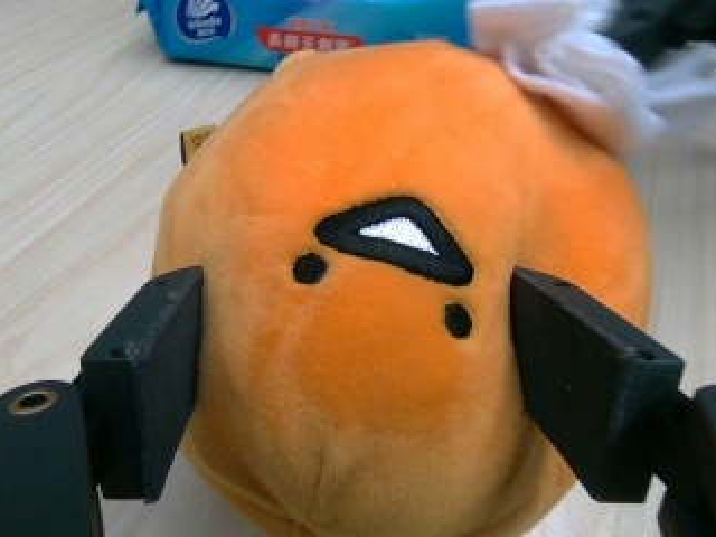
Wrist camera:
point x=70, y=280 vs point x=276, y=484 farther: Point x=70, y=280
viewer distance to point x=204, y=173: 0.09m
point x=175, y=468 vs point x=236, y=285 farther: Point x=175, y=468
point x=562, y=229 z-depth: 0.10m
depth reading for point x=258, y=309: 0.08m
